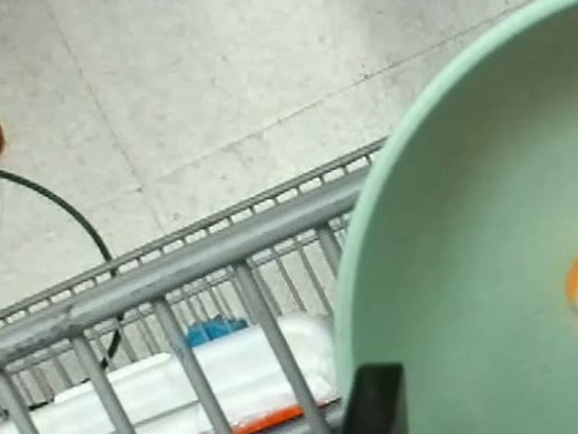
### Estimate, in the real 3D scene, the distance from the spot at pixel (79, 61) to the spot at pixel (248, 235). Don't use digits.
Seventy-seven centimetres

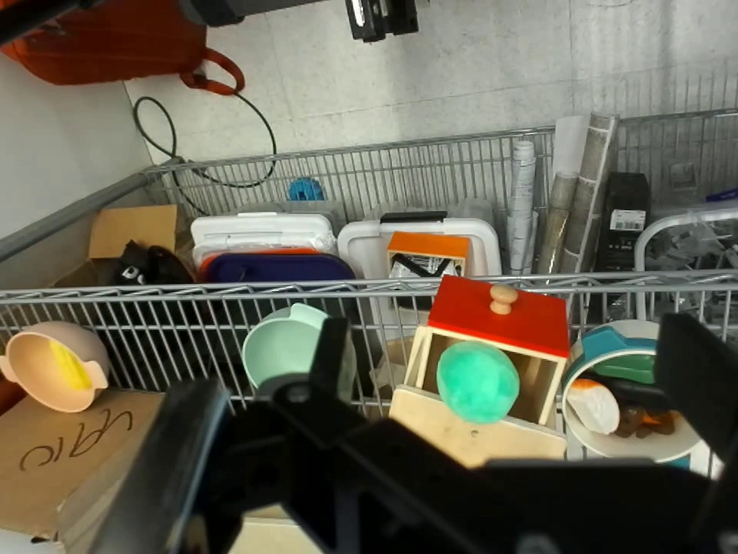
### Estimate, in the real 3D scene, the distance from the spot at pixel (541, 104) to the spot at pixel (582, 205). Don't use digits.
Twenty-four centimetres

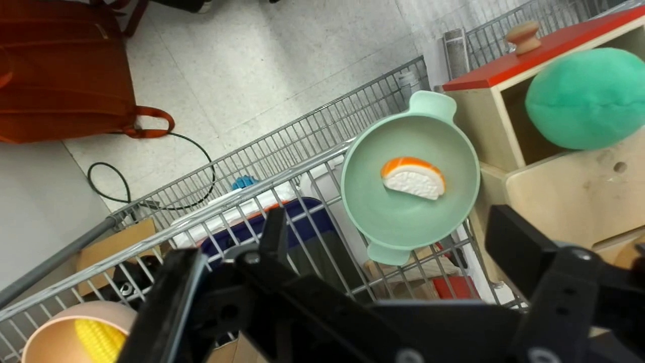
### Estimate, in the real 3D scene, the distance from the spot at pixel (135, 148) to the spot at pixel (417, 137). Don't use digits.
Ninety-five centimetres

